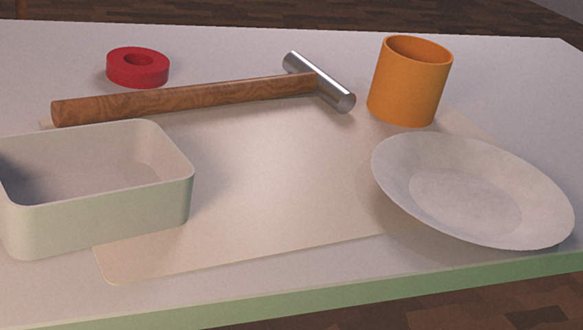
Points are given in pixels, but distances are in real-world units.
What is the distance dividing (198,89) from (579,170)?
1.394 feet

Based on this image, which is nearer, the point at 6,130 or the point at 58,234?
the point at 58,234

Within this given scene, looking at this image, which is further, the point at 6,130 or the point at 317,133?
the point at 317,133

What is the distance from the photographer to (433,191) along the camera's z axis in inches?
25.41

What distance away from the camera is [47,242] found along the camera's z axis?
1.549 feet

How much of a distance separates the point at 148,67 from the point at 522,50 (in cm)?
62.4

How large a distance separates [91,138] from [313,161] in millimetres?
212

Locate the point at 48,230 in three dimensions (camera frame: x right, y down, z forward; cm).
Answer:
(-16.6, 4.5, 46.7)

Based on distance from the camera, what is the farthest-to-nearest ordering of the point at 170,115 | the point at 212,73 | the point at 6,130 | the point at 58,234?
the point at 212,73, the point at 170,115, the point at 6,130, the point at 58,234

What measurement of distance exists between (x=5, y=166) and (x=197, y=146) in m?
0.18

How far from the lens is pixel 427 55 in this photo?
79.0 centimetres

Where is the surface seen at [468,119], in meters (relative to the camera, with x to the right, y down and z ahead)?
(0.209, -0.053, 0.807)

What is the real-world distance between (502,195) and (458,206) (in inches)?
2.39

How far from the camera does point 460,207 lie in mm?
629

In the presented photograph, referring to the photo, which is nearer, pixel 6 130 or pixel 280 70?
pixel 6 130

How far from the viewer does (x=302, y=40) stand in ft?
3.05

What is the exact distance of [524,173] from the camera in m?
0.68

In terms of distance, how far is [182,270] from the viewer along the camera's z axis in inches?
19.43

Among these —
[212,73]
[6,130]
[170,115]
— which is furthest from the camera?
[212,73]

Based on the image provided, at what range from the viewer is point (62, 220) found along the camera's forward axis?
46.9 centimetres

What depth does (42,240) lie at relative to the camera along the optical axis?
1.539 ft

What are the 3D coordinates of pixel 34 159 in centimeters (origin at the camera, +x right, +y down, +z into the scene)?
(-20.3, -0.4, 53.8)

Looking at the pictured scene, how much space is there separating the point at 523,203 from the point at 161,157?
343mm
